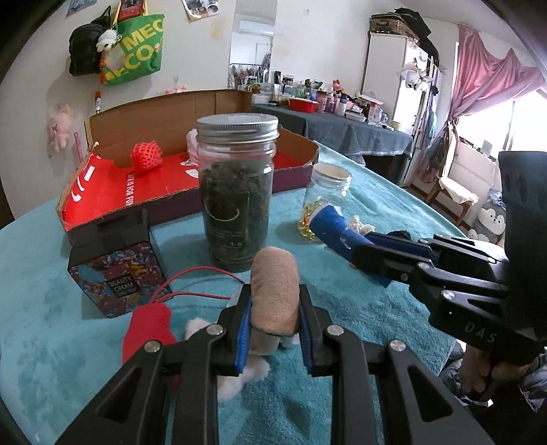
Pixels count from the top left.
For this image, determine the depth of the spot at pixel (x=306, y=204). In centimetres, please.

21.9

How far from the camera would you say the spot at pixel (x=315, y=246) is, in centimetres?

22.2

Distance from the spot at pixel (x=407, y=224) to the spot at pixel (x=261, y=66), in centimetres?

431.6

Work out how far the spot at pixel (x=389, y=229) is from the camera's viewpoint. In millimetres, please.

260

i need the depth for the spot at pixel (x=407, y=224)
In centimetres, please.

27.4

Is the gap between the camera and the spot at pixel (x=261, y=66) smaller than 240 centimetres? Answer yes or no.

no

